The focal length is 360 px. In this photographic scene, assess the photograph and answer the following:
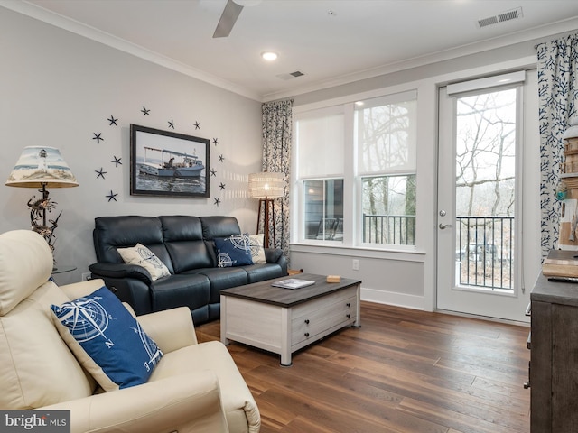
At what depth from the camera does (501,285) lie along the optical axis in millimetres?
3717

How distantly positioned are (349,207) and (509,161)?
6.01 ft

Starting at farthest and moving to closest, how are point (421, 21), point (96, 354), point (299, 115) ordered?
point (299, 115), point (421, 21), point (96, 354)

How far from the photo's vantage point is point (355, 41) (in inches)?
144

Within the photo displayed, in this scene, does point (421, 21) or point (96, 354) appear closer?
point (96, 354)

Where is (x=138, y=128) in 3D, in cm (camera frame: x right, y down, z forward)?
(-160, -93, 382)

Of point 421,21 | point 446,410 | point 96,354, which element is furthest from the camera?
point 421,21

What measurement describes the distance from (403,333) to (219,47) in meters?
3.38

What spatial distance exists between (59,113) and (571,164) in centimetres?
403

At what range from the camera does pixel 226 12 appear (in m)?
2.45

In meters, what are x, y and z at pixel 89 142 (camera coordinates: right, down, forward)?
(-1.92, -0.71, 3.48)

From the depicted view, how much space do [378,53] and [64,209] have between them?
11.7ft

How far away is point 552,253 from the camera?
7.06ft

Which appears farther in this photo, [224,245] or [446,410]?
[224,245]

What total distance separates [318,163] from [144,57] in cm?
246

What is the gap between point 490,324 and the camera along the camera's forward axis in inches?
139

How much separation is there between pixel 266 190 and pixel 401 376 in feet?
9.91

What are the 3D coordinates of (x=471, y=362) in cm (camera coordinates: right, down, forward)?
(133, 106, 262)

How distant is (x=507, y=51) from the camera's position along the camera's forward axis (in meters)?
3.57

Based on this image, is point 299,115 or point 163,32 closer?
point 163,32

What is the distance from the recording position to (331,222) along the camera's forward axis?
491 cm

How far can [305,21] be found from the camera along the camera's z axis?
3.26 metres

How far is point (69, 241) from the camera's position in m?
3.30
